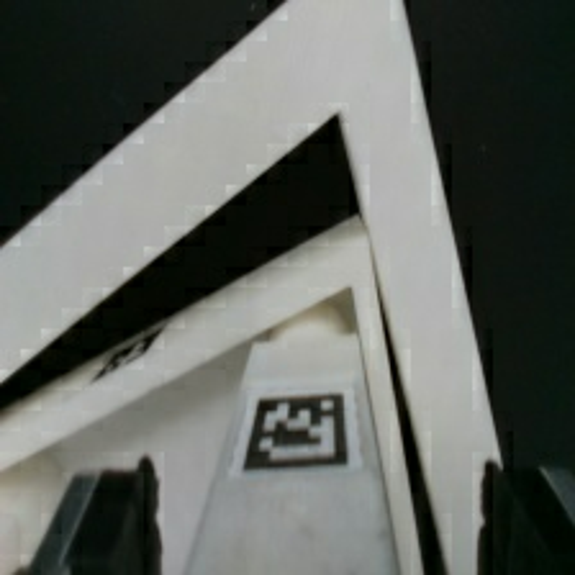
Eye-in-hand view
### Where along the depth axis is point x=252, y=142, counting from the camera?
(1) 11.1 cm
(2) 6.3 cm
(1) 11.1 cm

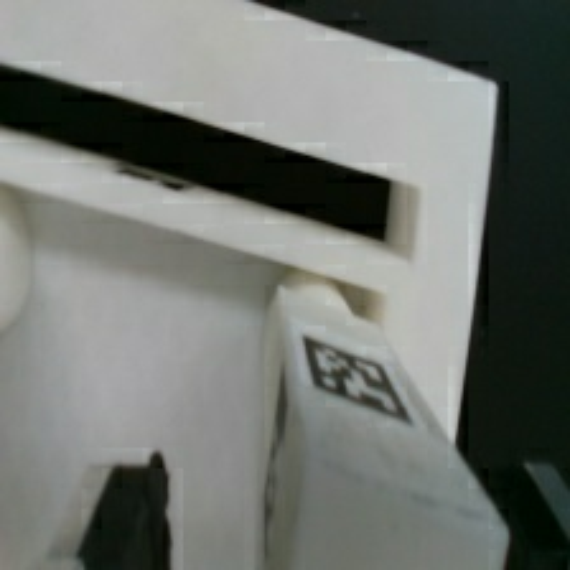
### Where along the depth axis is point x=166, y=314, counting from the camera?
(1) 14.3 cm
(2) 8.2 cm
(1) 14.3 cm

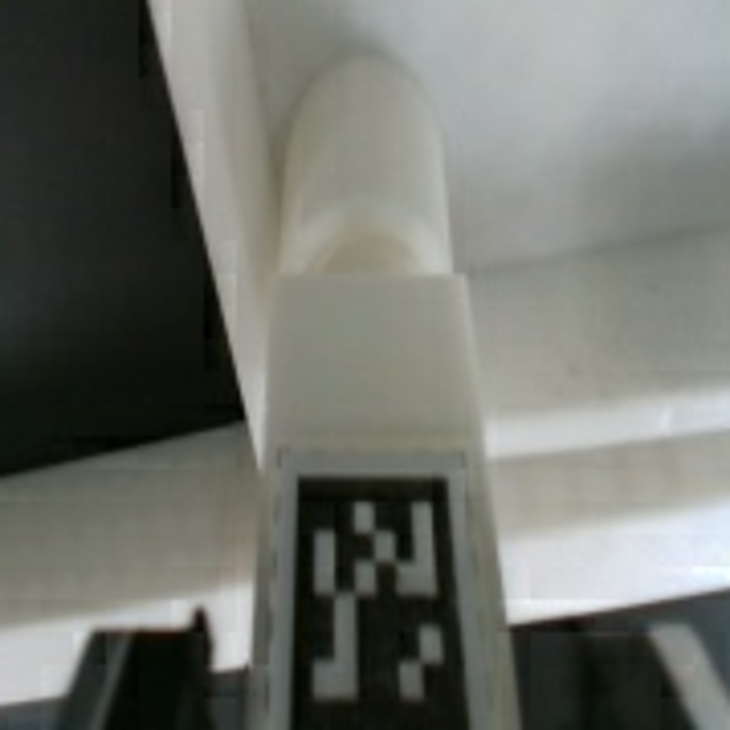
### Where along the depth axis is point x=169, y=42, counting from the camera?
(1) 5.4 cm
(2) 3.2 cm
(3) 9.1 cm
(3) 9.1 cm

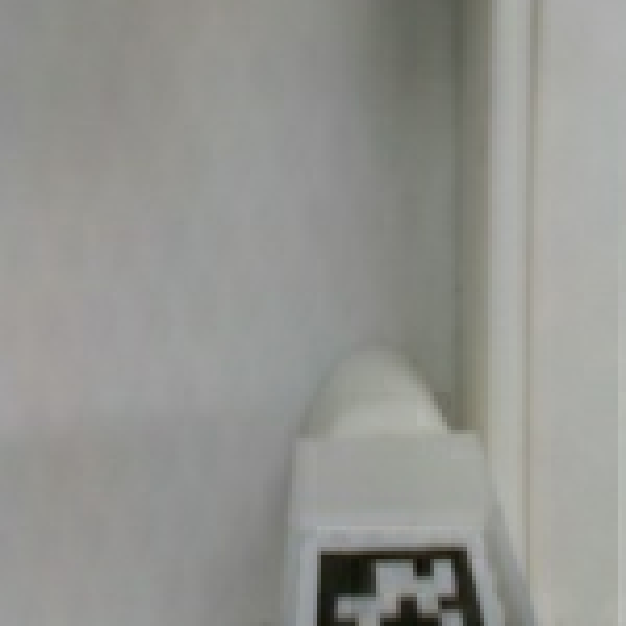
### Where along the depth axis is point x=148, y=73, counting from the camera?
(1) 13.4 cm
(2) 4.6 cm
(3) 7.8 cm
(1) 13.4 cm

